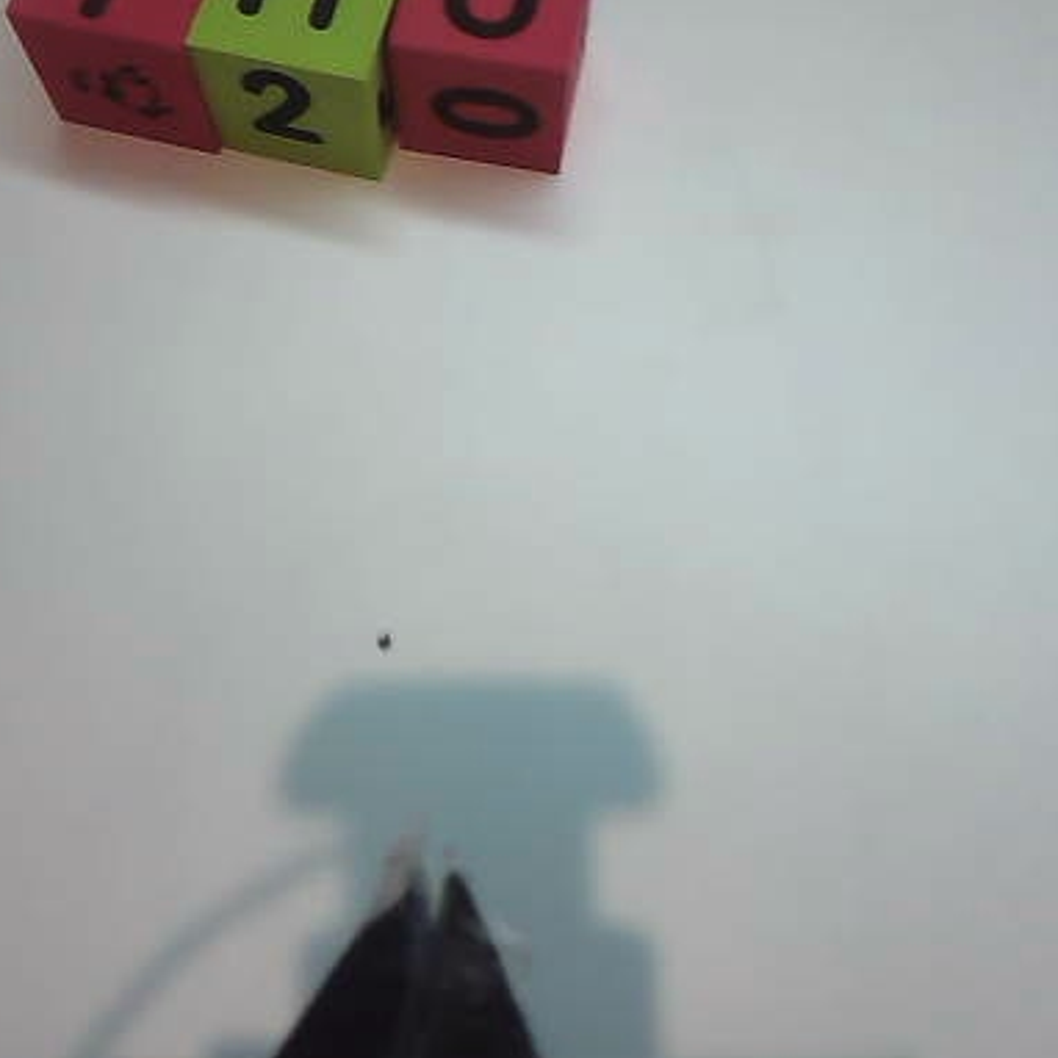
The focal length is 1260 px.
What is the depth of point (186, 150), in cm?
38.0
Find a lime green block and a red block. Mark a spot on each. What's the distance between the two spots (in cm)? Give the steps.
Lime green block: pixel (294, 12), depth ≈ 34.0 cm
Red block: pixel (491, 9), depth ≈ 34.0 cm
Gap in the image plane ≈ 5.3 cm
Depth gap = 34.0 - 34.0 = 0.0 cm
Straight-line distance = √(gap in the image plane² + depth gap²) = √(5.3² + 0.0²) = 5.3 cm
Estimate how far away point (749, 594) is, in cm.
33.4
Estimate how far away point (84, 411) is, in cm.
34.7
